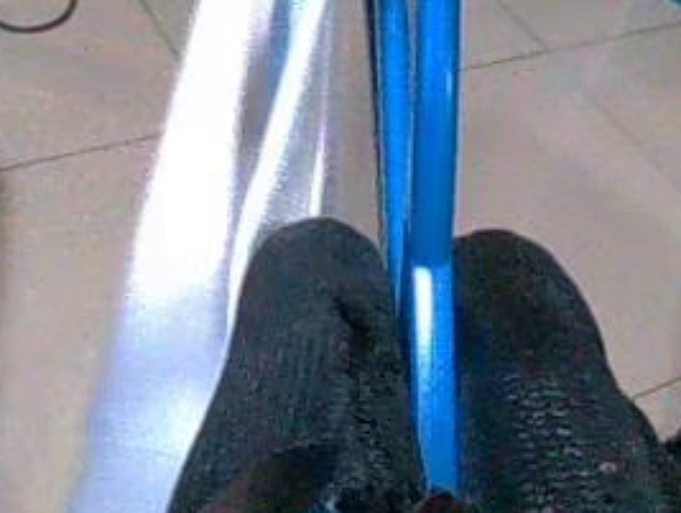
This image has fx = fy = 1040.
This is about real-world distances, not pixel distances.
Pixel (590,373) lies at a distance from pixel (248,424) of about 1 inch.
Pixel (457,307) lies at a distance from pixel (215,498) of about 1 inch.
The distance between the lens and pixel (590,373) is 3 inches.
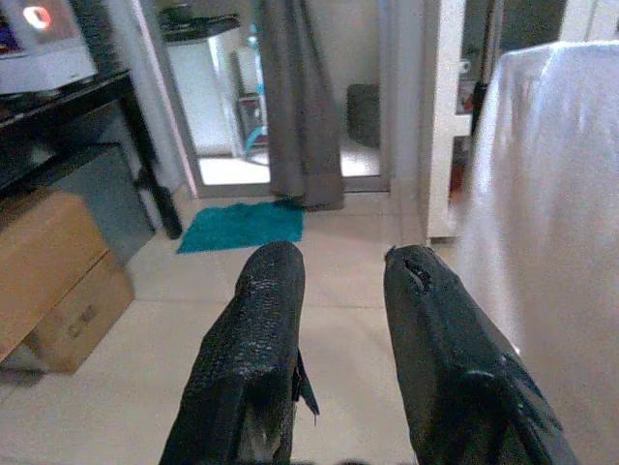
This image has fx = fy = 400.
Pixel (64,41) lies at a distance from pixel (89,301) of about 28 inches.
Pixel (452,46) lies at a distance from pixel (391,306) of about 43 inches.
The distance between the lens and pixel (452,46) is 40 inches.
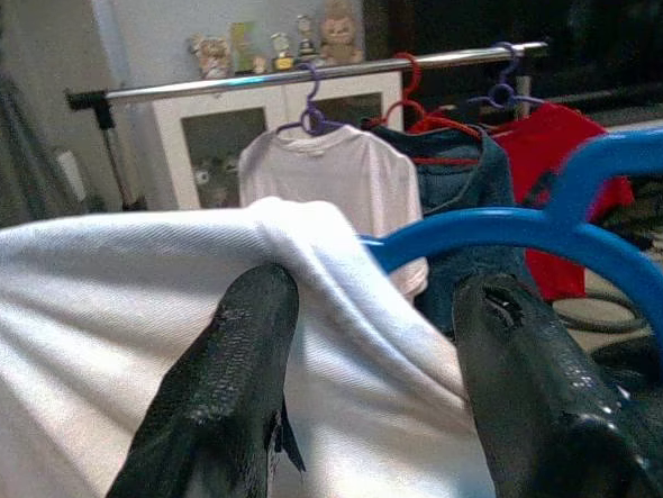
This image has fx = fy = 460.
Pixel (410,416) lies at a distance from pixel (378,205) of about 25 inches.
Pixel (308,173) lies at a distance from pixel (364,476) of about 27 inches.
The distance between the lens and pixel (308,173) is 30 inches.
